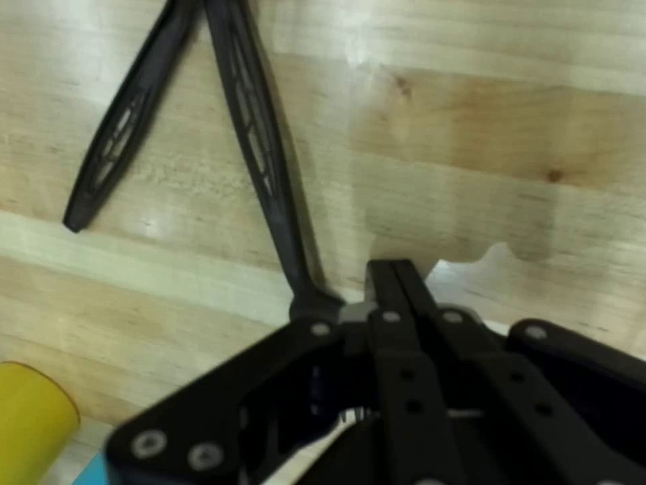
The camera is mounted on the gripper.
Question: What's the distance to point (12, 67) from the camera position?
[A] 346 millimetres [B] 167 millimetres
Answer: B

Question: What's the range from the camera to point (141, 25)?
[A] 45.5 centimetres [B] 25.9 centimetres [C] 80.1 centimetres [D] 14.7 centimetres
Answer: D

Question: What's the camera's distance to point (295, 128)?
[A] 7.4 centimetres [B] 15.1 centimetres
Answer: B

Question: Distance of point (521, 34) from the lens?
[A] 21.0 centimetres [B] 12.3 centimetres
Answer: B

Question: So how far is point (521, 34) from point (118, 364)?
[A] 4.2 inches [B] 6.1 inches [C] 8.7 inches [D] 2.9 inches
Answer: C

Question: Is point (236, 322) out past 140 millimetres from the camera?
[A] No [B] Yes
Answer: B

